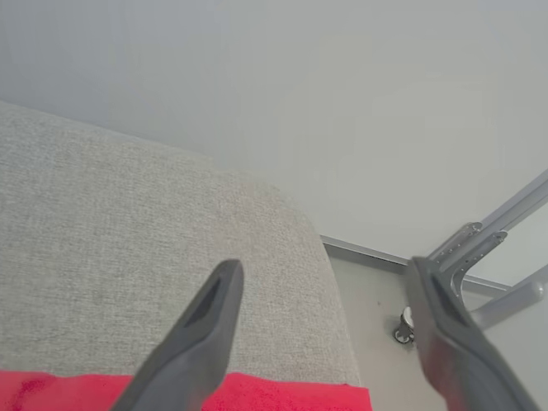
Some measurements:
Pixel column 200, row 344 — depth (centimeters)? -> About 7.9 cm.
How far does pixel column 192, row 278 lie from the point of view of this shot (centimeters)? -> About 27.4 cm.
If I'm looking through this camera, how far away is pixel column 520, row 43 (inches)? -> About 19.2 in.
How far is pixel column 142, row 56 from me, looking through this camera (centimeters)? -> About 50.4 cm.
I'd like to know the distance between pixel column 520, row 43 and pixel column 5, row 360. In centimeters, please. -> About 59.6 cm.
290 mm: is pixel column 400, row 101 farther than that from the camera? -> Yep.
